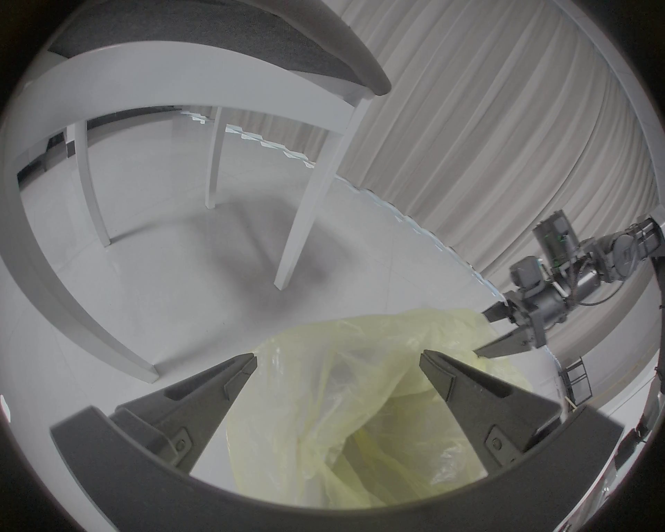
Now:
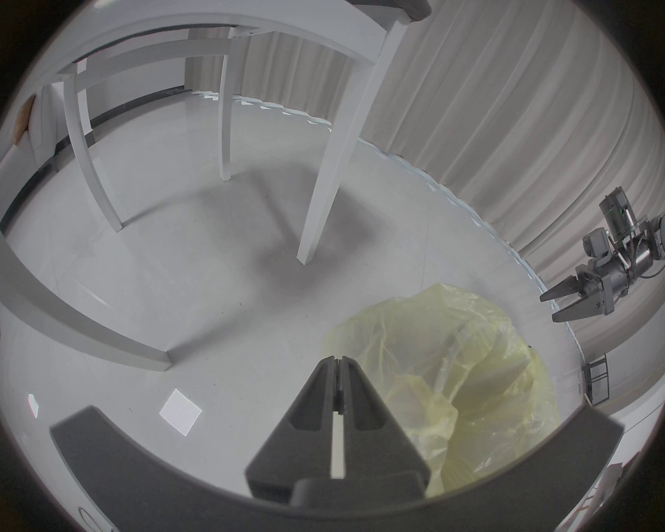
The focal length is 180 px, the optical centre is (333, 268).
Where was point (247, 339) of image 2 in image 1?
[230, 356]
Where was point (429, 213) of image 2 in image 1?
[395, 243]
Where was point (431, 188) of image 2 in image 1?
[397, 220]
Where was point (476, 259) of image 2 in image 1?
[439, 283]
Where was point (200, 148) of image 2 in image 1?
[186, 174]
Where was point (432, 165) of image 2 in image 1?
[399, 199]
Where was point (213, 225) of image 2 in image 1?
[198, 251]
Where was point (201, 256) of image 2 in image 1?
[187, 279]
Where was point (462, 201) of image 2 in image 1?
[425, 230]
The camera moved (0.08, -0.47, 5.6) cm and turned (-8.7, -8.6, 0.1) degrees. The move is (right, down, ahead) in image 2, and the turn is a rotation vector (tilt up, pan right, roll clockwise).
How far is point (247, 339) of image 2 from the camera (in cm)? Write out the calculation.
In image 1: (230, 356)
Lens distortion: too large to triangulate
Depth by eye: about 27.6 cm
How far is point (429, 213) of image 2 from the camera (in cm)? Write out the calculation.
In image 1: (395, 243)
Lens distortion: too large to triangulate
Depth by eye: about 75.0 cm
